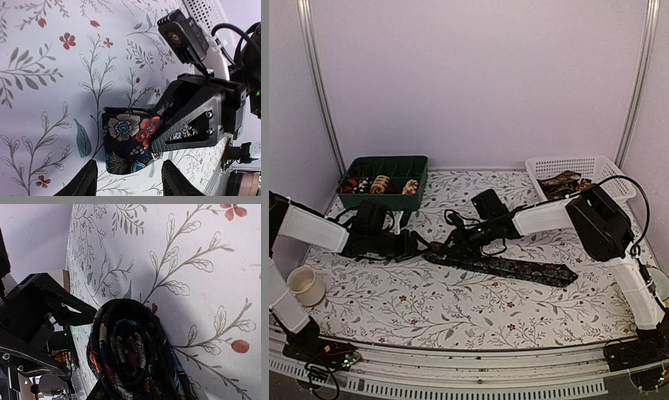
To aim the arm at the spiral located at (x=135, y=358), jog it 0.1 in right and 1.0 in up.
